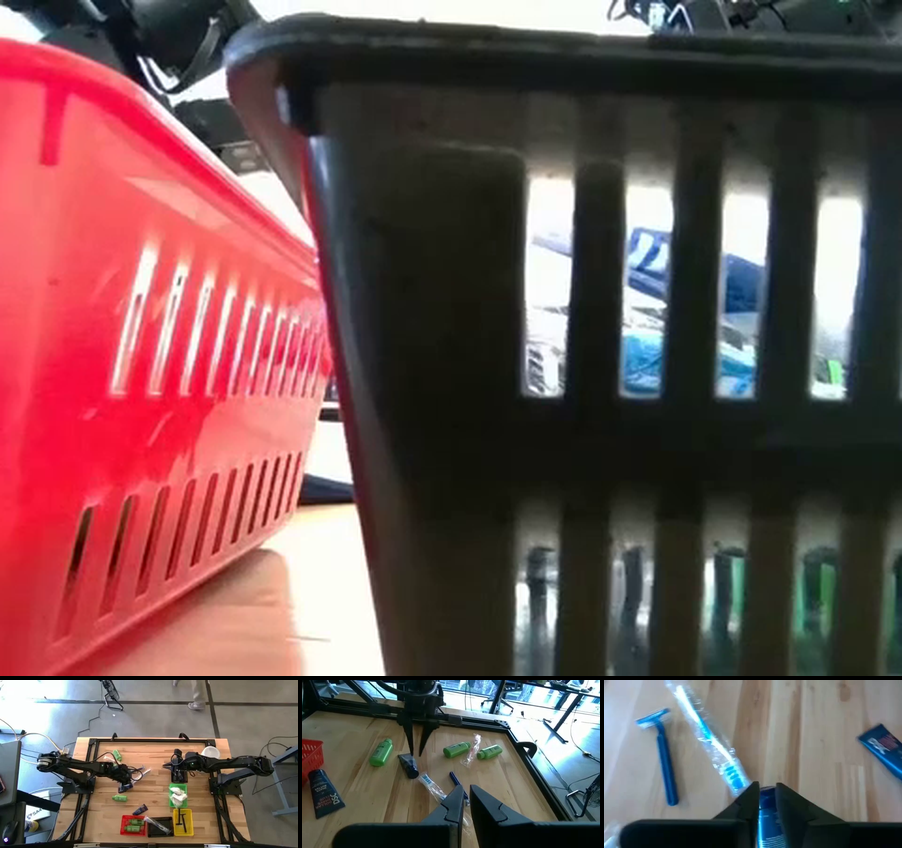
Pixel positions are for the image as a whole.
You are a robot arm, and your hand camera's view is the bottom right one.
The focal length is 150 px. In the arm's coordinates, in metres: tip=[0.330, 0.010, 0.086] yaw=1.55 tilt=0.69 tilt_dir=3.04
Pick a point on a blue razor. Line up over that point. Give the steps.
Blue razor: at (662, 757)
Where the gripper would land: (761, 799)
Gap right in the picture ≈ -0.115 m
Gap up in the picture ≈ 0.051 m
Picture right, in the arm's axes = (cos(yaw), sin(yaw)) = (cos(1.55), sin(1.55)) = (0.021, 1.000)
Picture up, in the arm's axes = (-sin(yaw), cos(yaw)) = (-1.000, 0.021)
Move = gap right × picture right + gap up × picture up = -0.115 × (0.021, 1.000) + 0.051 × (-1.000, 0.021) = (-0.053, -0.114) m
Goal = tip + move = (0.330, 0.010) + (-0.053, -0.114) = (0.277, -0.104) m
Distance to move = √((-0.053)² + (-0.114)²) = 0.126 m
Lined up before the move (within 0.02 m)? 0.126 ≥ 0.02, so no
